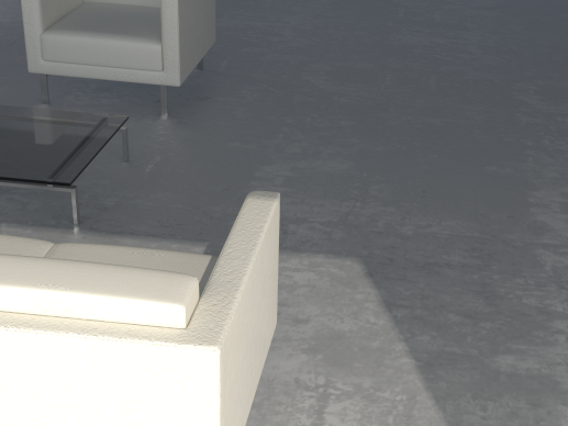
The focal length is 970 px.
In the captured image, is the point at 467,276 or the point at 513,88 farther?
the point at 513,88

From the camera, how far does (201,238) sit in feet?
12.3

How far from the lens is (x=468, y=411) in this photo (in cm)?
281

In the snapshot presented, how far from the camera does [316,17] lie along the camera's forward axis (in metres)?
6.72

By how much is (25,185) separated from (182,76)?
1.31 metres

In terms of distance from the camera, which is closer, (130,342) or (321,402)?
(130,342)

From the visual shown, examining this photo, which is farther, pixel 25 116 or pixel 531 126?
pixel 531 126

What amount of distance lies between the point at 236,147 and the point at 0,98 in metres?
1.30

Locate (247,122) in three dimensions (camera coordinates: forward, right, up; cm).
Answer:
(487, -17, 44)

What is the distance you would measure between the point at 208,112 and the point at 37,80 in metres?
0.98

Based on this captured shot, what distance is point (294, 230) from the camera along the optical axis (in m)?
3.83

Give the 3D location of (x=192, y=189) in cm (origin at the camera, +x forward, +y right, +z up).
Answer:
(415, -38, 10)

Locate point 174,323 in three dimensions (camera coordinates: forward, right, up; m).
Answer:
(2.10, -0.23, -0.24)

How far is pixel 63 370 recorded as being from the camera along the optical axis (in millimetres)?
2114

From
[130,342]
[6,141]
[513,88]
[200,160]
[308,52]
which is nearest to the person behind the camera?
[130,342]

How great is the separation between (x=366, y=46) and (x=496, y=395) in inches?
143

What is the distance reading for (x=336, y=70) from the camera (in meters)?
5.67

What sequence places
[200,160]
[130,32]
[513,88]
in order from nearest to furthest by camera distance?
1. [200,160]
2. [130,32]
3. [513,88]

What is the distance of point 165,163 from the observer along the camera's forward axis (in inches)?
173

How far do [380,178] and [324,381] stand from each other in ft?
5.12

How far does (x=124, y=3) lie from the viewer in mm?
5308

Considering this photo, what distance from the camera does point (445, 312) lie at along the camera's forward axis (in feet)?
10.8

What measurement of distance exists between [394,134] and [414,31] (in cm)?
193
